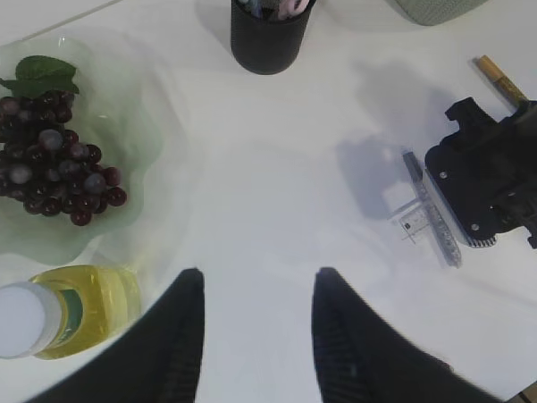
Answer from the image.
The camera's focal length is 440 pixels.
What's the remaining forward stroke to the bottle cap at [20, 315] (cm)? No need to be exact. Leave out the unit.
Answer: 10
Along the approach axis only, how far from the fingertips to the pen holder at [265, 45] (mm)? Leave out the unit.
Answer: 358
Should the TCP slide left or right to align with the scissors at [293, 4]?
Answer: right
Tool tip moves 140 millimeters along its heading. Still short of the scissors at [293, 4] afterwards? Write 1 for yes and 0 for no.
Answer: 1
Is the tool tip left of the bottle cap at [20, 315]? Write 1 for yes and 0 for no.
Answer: 0
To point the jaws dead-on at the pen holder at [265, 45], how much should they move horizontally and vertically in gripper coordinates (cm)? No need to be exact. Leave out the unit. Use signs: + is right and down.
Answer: 1, -4
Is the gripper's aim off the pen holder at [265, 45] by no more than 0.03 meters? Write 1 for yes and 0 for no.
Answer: 0
